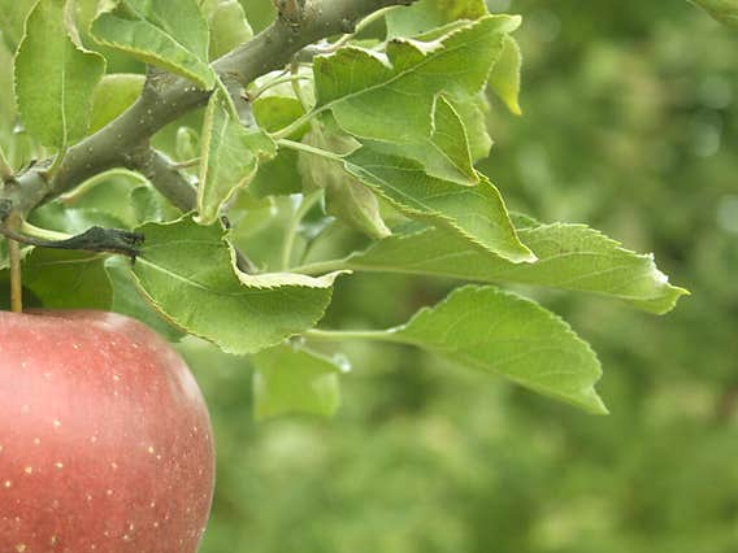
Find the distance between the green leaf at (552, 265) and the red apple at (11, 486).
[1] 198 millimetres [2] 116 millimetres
2

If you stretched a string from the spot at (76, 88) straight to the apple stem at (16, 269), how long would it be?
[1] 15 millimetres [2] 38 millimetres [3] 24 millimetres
2

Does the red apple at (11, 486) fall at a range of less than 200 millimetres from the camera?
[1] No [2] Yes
1

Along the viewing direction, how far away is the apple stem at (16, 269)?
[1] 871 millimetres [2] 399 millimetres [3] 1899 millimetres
2

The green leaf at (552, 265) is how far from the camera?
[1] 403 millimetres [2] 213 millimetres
1

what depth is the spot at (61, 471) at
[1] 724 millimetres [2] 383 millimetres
2

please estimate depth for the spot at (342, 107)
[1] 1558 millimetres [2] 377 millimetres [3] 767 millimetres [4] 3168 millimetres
2

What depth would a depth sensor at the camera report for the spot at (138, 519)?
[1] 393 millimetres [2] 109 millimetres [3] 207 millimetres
1

